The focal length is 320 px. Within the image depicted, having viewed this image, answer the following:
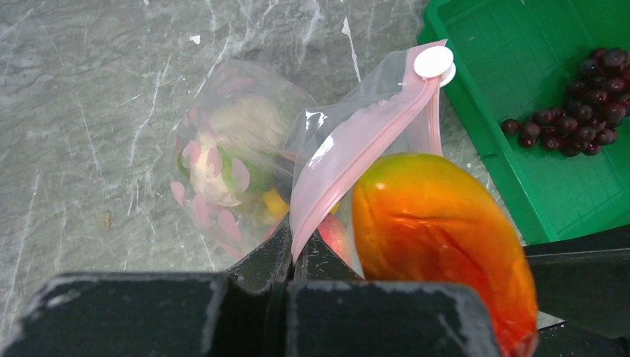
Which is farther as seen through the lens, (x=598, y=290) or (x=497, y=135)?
(x=497, y=135)

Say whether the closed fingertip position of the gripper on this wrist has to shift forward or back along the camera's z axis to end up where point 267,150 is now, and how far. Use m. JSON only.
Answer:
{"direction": "forward", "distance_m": 0.118}

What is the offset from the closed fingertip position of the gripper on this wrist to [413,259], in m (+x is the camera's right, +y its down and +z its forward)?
(0.033, 0.004, -0.062)

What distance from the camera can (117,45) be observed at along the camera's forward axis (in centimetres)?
35.6

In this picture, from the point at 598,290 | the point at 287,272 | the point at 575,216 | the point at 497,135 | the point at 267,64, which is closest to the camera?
the point at 287,272

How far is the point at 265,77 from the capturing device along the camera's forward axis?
0.365 m

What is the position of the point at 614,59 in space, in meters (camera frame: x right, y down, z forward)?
(0.348, -0.140, 0.368)

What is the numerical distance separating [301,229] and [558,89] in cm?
46.6

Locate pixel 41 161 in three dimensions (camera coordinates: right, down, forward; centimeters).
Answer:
(-29.5, -2.1, 34.3)

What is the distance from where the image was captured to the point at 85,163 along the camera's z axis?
0.348 m

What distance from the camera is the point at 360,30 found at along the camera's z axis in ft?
1.282

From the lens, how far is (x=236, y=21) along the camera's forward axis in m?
0.373

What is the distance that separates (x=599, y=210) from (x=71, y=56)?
0.675 m

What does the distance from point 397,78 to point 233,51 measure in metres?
0.284

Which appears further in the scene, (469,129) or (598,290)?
(469,129)

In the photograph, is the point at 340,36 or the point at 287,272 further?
the point at 340,36

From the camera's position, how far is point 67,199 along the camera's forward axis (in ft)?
1.130

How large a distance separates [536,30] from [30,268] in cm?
66.7

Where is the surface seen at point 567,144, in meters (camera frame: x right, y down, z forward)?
(0.309, -0.044, 0.387)

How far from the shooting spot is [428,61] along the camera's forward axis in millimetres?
131

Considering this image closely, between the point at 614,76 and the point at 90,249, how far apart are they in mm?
626

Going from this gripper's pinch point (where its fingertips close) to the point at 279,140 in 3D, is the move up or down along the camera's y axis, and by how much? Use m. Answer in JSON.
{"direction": "up", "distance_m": 0.052}

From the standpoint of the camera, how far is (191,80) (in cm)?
36.4

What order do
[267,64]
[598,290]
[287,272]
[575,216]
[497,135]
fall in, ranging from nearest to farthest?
[287,272] → [598,290] → [497,135] → [267,64] → [575,216]

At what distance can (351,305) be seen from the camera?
1.27 inches

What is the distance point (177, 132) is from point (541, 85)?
457 mm

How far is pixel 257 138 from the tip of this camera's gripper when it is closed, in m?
0.142
